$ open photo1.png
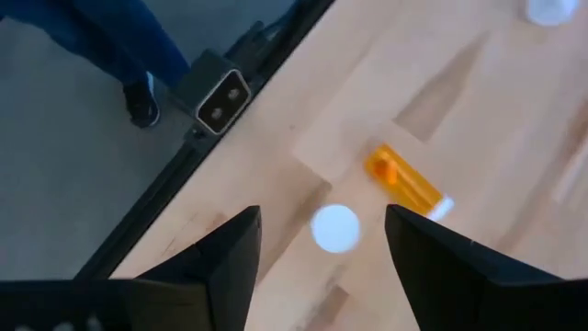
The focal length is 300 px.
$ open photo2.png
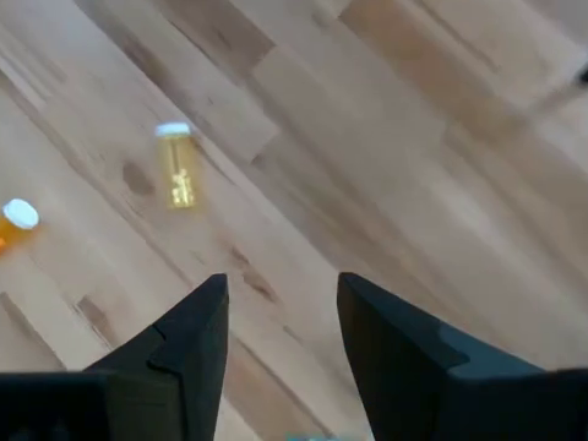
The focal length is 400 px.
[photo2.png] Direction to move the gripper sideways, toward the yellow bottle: left.
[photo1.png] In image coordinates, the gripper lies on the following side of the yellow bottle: left.
